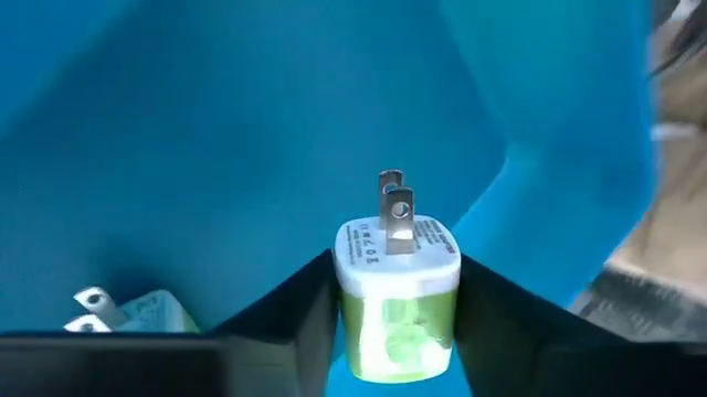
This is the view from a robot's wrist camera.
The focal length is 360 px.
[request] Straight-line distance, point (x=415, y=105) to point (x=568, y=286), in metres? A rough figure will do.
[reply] 0.11 m
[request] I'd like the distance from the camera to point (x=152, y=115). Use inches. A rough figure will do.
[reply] 4 in
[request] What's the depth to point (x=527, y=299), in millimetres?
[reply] 73 mm
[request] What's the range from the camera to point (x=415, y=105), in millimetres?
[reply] 159 mm
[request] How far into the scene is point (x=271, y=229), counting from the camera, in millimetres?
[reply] 146 mm
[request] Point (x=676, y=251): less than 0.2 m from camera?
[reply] nope
